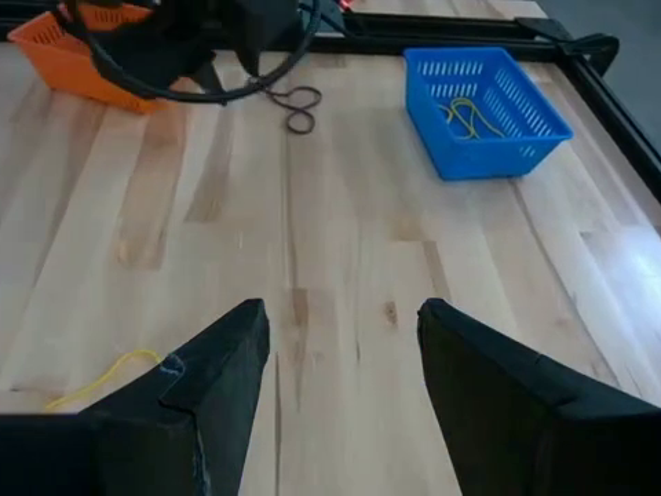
Question: Does the spot at <259, 150> fall at a range of less than 20 cm from the camera?
Answer: no

Question: Answer this for the image: the spot at <383, 210> closer to the camera than the spot at <395, 75>?
Answer: yes

Question: Depth-wise, which is further back, the spot at <427, 226> or the spot at <210, 437>?
Answer: the spot at <427, 226>

Question: What depth does the camera see the spot at <168, 163> at, in cm? Roughly is fine.
Answer: 40 cm

Question: camera to the spot at <86, 175> distance pls
I need it in cm. Roughly is fine.
Answer: 39 cm

